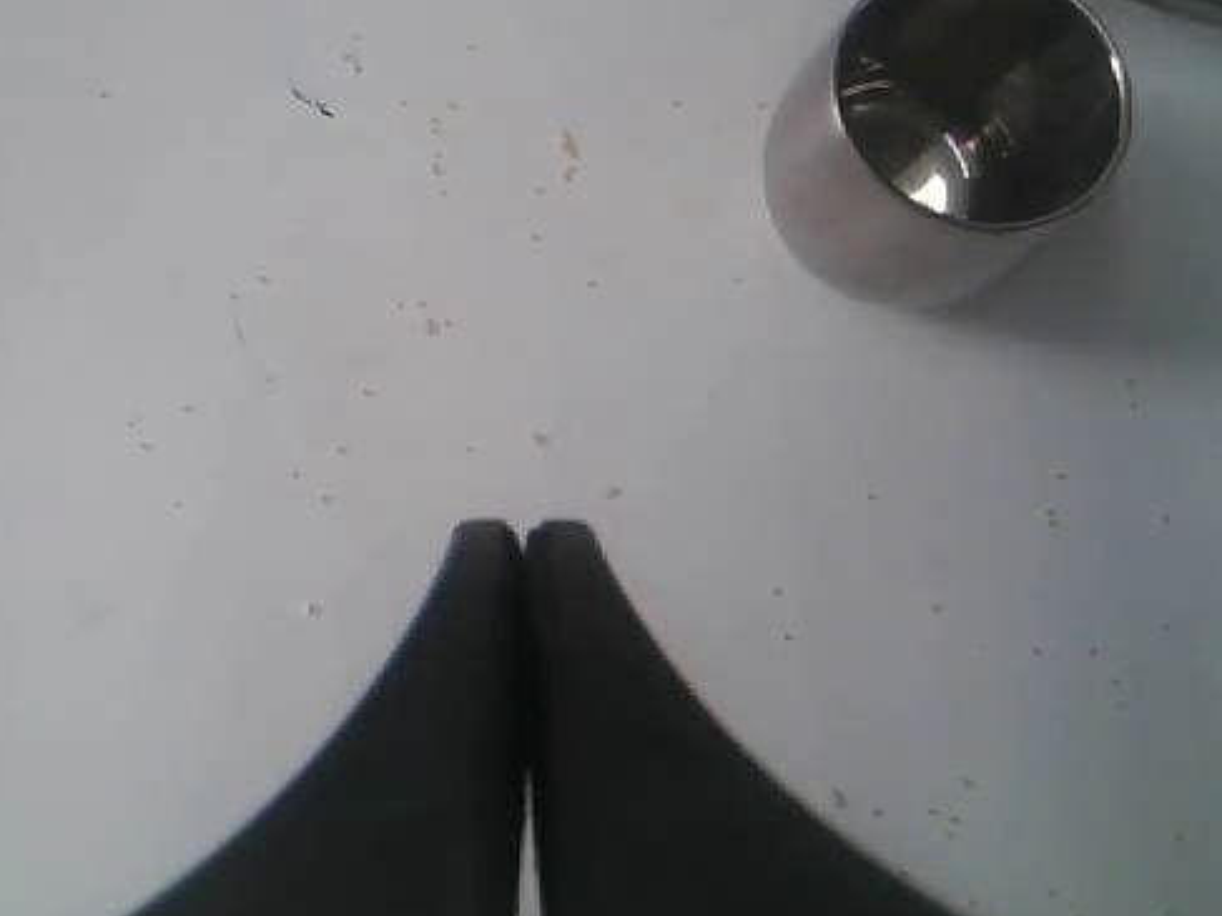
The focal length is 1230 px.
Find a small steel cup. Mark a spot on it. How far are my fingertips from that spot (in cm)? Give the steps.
Where the fingertips would meet: pixel (520, 612), depth ~ 12.0 cm
Small steel cup: pixel (954, 124), depth ~ 33.3 cm
Ahead = object depth - fingertip depth = 33.3 - 12.0 = 21.3 cm
Right of the fingertips ~ 11.9 cm
Down from the fingertips ~ -7.4 cm
Distance = sqrt(ahead**2 + right**2 + down**2) = sqrt(21.3**2 + 11.9**2 + (-7.4)**2) = 25.5 cm
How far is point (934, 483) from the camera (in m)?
0.321
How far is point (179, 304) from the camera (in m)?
0.329
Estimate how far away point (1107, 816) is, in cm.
29.7
